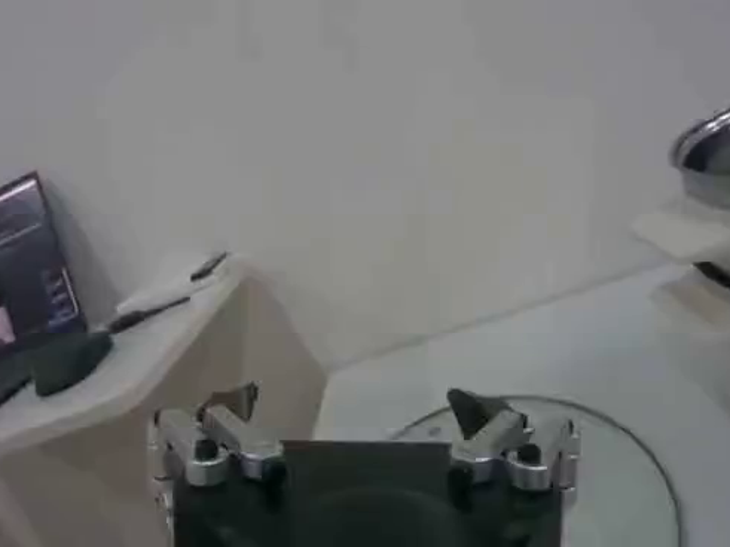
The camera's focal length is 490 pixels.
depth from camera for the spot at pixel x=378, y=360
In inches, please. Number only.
29.5
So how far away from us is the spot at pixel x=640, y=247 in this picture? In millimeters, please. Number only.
679
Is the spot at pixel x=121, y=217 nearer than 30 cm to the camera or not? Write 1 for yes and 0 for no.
0
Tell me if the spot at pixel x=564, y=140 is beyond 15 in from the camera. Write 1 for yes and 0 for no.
1
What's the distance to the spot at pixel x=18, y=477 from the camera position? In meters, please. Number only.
0.898
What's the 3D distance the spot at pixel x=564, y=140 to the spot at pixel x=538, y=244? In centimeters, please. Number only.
13.9
